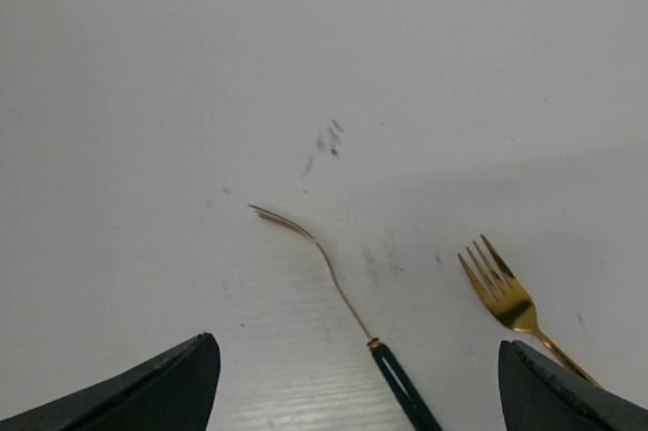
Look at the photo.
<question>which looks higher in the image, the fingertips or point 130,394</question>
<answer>the fingertips</answer>
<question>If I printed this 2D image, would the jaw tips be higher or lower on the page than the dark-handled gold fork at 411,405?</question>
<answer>higher</answer>
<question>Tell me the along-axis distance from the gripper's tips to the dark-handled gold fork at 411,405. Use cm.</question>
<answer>about 5.0 centimetres</answer>
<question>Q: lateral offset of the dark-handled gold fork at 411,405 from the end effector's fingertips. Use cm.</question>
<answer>right 2.3 centimetres</answer>
